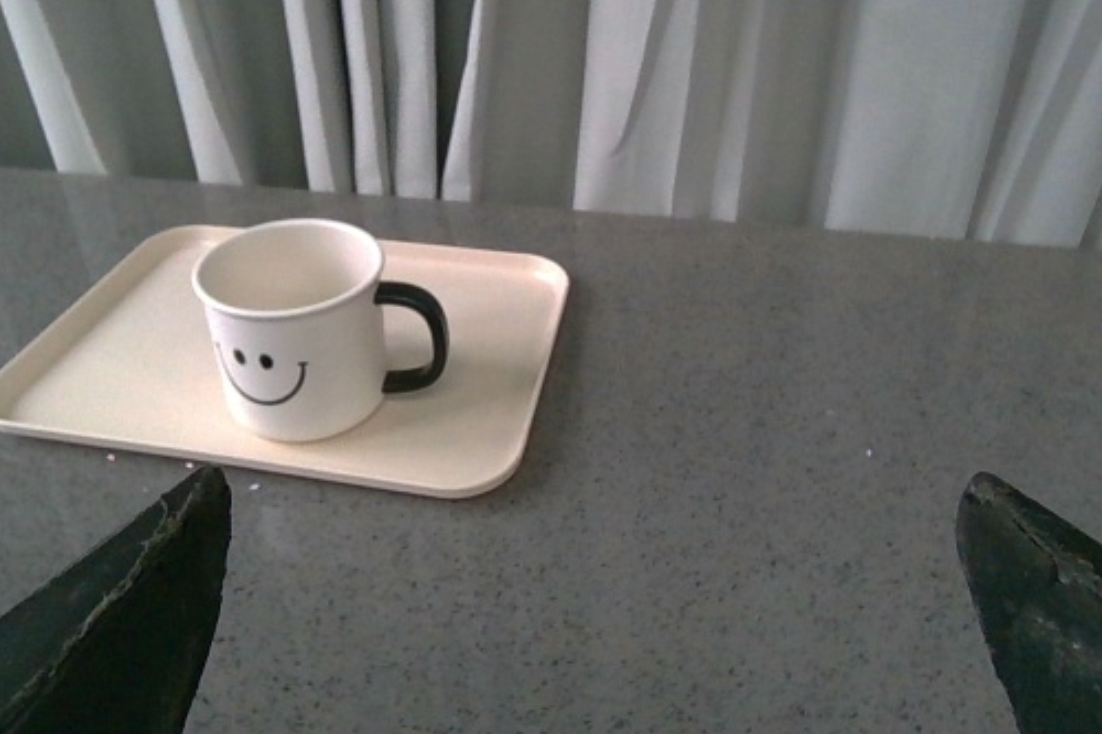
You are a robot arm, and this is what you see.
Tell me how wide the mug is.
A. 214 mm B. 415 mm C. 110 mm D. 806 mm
C. 110 mm
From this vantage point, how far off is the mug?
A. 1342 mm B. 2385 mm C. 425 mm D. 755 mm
C. 425 mm
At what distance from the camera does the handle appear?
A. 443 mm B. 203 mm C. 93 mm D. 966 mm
A. 443 mm
